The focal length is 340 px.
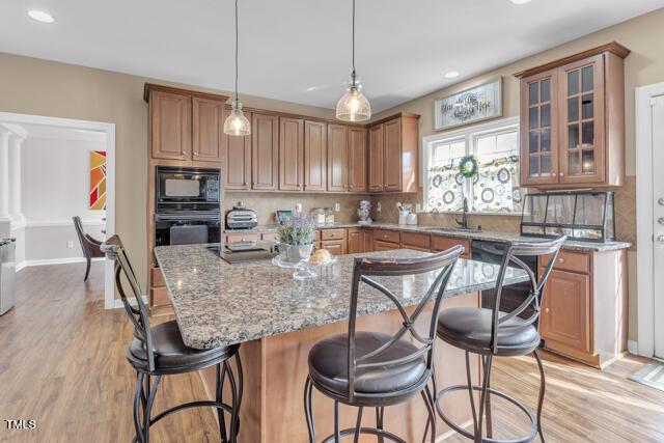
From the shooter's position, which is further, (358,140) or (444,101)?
(358,140)

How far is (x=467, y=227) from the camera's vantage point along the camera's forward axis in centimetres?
417

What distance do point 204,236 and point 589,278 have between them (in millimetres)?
3731

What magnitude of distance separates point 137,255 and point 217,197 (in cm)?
120

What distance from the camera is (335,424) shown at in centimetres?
110

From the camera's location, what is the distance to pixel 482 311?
5.33ft

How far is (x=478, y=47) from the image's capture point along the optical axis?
3.34 meters

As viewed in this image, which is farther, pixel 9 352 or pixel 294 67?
pixel 294 67

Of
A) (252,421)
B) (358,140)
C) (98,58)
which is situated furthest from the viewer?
(358,140)

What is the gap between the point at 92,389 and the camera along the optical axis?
224 centimetres

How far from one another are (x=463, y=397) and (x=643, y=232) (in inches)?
85.8

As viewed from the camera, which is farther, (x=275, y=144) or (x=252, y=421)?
(x=275, y=144)

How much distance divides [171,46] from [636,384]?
474 cm

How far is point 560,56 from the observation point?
10.7ft

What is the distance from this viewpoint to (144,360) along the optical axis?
127cm

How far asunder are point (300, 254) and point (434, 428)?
3.16 feet

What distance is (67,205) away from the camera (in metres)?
7.04

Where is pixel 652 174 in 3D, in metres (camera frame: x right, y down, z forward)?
(2.54, -0.37, 2.70)

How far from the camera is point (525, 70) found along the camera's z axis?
334cm

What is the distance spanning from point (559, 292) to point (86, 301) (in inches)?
203

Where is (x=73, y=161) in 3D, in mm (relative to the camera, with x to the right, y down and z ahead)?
(-5379, -1250, 7082)

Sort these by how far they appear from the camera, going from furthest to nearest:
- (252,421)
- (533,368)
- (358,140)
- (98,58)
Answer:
(358,140) > (98,58) > (533,368) > (252,421)

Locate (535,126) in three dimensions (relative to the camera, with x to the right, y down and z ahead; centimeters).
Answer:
(189, -89, 316)
